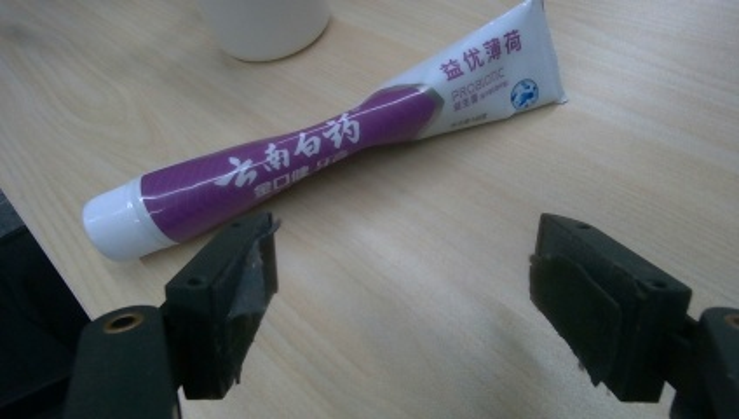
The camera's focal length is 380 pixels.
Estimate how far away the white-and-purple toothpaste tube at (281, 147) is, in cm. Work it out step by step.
Actual span ≈ 18.9 cm
Edges: (84, 220), (551, 49)
Span in pixels = √((551 - 84)² + (220 - 49)²) = 497 px
Distance from the camera = focal length × actual span / span in pixels = 380 × 18.9 / 497 = 14.5 cm
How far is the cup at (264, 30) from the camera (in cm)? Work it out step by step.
Actual span ≈ 5.8 cm
Edges: (211, 30), (321, 30)
Span in pixels = 321 - 211 = 110 px
Distance from the camera = focal length × actual span / span in pixels = 380 × 5.8 / 110 = 20.0 cm
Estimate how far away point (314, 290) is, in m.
0.137
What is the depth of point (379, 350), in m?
0.123
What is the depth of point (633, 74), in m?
0.172
